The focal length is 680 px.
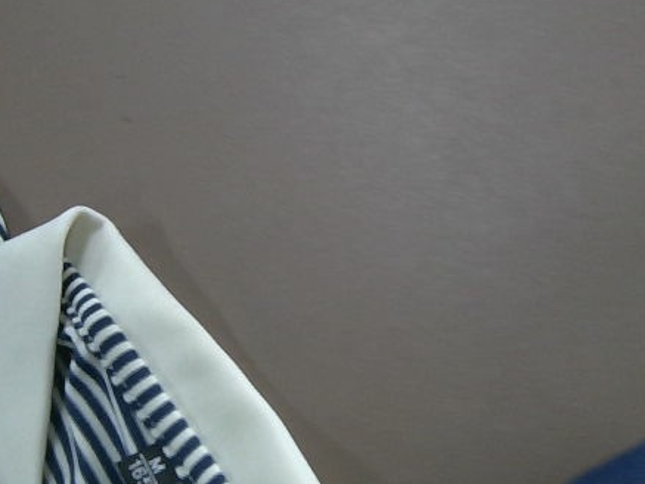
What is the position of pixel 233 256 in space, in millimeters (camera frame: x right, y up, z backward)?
(-29, -5, -222)

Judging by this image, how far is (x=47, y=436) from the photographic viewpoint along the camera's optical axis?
197 mm

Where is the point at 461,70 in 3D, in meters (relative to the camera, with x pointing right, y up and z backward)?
(0.046, 0.057, -0.232)

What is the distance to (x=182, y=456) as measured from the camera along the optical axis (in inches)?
7.09

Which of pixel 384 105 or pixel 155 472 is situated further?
pixel 384 105

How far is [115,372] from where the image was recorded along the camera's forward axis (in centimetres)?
19.2

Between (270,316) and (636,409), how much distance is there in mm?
105

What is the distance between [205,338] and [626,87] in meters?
0.150

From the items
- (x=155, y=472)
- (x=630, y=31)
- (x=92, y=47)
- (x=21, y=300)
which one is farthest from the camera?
(x=92, y=47)

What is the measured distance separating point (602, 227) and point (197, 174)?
0.132 meters

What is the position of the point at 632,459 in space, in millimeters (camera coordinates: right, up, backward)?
(79, -55, -174)

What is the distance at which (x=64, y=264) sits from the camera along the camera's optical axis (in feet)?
0.681

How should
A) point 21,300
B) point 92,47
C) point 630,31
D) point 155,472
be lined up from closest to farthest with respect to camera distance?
point 155,472
point 21,300
point 630,31
point 92,47

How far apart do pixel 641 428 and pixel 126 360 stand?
0.457ft

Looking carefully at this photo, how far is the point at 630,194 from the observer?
7.99 inches

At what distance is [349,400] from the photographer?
0.639 ft

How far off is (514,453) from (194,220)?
0.408 feet

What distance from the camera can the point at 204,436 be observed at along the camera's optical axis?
180 millimetres

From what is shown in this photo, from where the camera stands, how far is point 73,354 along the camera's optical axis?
201 millimetres

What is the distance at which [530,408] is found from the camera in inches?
7.23

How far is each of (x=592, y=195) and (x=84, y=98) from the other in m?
0.186

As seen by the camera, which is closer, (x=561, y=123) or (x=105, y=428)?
(x=105, y=428)

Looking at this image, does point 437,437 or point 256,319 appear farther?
point 256,319
